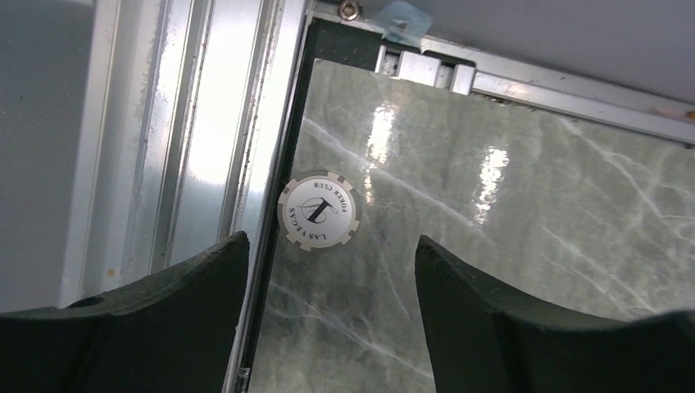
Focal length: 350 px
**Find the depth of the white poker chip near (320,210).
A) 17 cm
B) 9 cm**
A) 17 cm

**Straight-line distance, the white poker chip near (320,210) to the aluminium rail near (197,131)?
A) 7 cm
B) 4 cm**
A) 7 cm

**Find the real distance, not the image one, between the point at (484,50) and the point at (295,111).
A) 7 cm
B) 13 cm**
B) 13 cm

